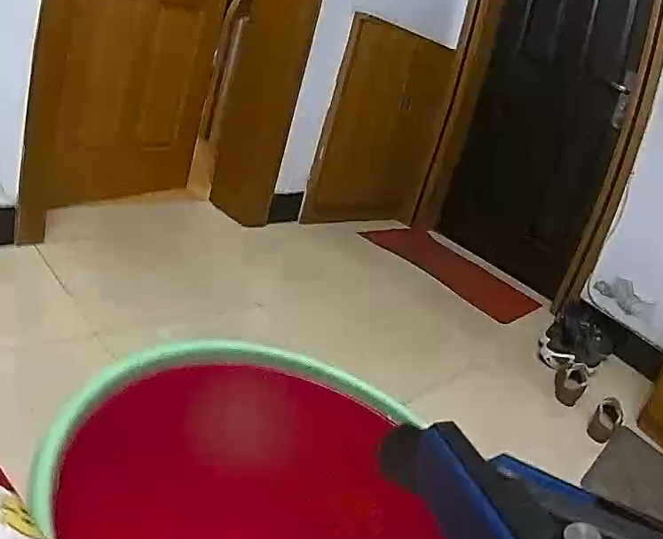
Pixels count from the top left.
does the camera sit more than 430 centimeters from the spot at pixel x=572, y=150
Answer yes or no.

no

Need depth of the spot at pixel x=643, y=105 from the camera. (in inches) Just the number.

74.3

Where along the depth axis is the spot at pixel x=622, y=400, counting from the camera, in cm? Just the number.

174.1

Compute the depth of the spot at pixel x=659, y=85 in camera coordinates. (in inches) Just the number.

72.5

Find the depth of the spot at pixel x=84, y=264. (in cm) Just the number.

143.7

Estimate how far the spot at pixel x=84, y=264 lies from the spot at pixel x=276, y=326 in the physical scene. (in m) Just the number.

0.576

